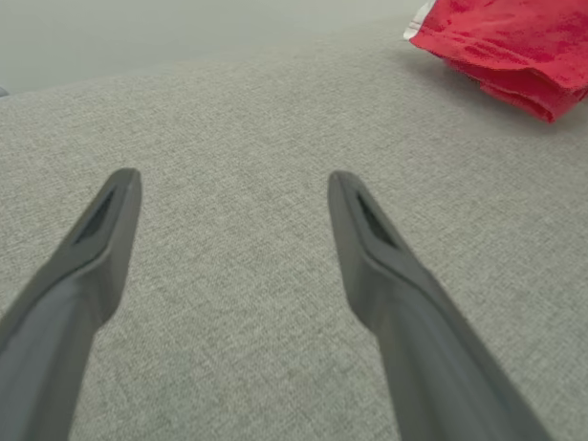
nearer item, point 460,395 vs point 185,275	Point 460,395
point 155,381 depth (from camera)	5.7 in
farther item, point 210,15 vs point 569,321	Point 210,15
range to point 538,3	11.6 in
